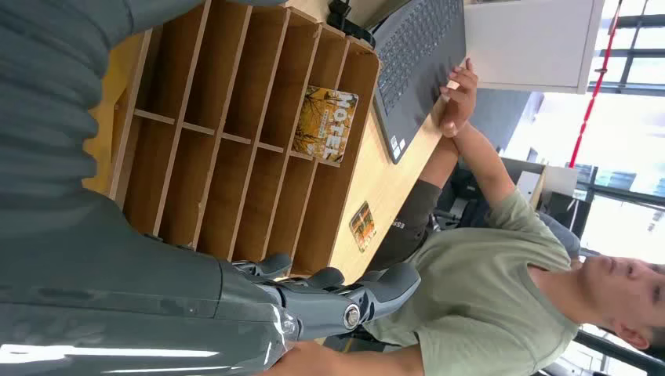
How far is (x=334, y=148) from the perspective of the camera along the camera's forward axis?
0.871 feet

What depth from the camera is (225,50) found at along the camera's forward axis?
23.2 cm

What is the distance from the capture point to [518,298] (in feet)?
2.636

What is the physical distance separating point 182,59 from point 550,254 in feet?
3.165

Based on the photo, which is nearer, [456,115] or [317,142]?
[317,142]

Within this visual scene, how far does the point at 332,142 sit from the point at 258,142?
0.188 ft

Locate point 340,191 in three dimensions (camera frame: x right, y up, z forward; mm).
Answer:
(8, 1, 288)

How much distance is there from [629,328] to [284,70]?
89.7cm

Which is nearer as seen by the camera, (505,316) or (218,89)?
(218,89)

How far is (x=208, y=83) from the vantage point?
241mm

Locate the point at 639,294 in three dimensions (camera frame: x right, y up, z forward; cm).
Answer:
(63.5, -21.0, 69.0)

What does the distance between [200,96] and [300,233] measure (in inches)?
5.59

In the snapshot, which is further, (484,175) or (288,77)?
(484,175)

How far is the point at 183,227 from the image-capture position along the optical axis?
0.800 ft

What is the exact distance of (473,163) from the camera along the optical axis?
90.0 cm

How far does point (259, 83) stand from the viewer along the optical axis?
251 millimetres

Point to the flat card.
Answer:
[361, 225]

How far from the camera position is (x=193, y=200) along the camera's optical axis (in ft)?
0.786
